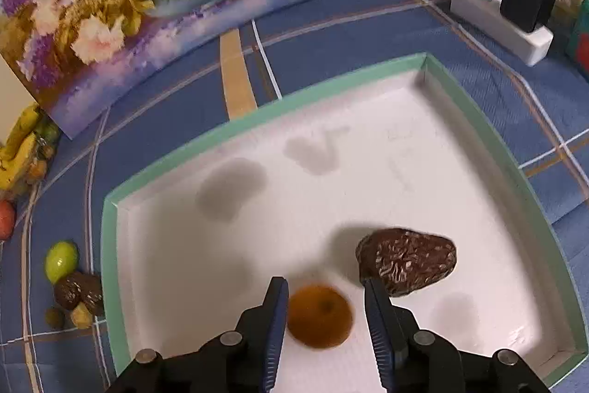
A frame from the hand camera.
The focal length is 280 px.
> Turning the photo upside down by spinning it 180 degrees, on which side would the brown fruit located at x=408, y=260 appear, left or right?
left
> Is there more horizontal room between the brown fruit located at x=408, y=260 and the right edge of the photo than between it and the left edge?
no
